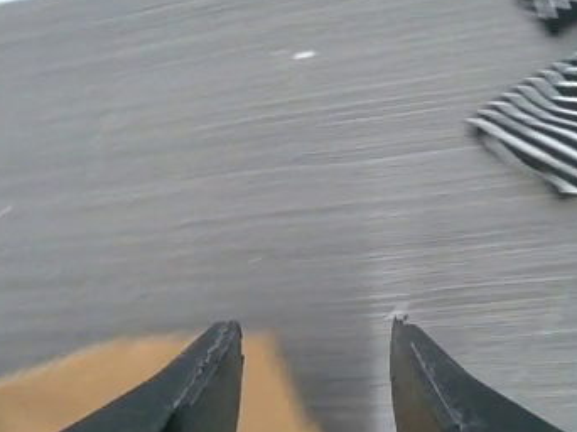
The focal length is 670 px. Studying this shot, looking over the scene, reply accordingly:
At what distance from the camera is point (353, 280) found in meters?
0.42

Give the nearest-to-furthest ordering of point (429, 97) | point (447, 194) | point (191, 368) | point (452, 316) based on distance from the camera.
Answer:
1. point (191, 368)
2. point (452, 316)
3. point (447, 194)
4. point (429, 97)

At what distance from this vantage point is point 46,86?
0.56 meters

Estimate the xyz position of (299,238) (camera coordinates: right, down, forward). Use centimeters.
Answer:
(0.8, 1.6, 44.4)

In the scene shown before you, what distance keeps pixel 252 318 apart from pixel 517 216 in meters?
0.18

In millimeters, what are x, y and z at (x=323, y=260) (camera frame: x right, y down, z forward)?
(23, 30, 433)

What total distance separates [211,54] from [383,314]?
0.822 feet

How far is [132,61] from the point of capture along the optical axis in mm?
546

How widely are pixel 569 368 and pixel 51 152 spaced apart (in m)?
0.41

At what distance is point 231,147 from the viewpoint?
1.599 ft

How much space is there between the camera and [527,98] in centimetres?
42.7

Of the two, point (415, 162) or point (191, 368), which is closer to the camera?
point (191, 368)

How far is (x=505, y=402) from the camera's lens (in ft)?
0.30

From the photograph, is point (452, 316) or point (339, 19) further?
point (339, 19)

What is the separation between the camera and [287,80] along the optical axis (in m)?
0.50

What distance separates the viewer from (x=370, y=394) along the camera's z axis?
0.39m

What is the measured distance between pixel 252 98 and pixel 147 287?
6.23 inches

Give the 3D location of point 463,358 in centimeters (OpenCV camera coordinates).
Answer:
(10.4, 8.4, 38.4)

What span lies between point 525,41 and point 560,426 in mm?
257

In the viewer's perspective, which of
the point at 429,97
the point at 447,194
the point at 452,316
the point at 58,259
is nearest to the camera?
the point at 452,316

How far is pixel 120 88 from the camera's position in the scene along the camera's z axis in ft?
1.77

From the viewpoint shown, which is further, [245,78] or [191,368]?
[245,78]

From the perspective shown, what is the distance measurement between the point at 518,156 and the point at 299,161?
147 millimetres
